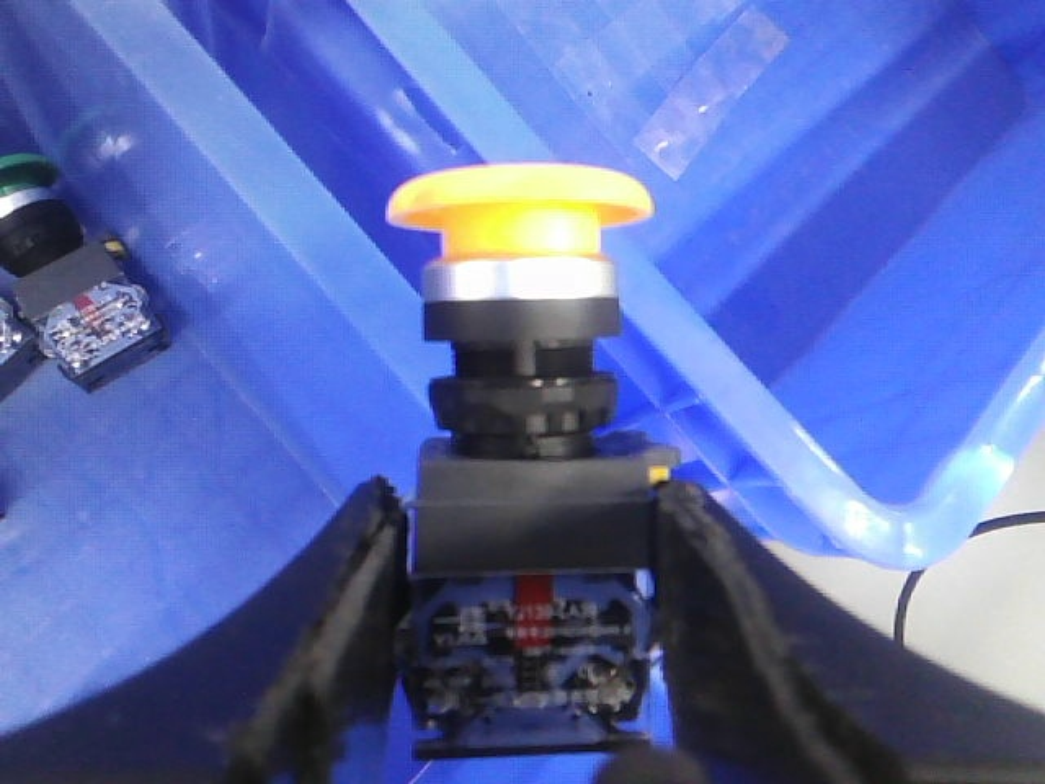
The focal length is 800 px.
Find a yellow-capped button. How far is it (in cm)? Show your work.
Location: (495, 211)
Edges: (387, 215), (652, 206)
Apparent span = sqrt((652 - 387)^2 + (215 - 206)^2) = 265 px
True span: about 3.6 cm
Distance = focal length * true span / apparent span = 800 * 3.6 / 265 = 10.9 cm
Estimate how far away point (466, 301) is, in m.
0.105
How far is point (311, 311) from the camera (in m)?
0.186
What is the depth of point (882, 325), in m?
0.344
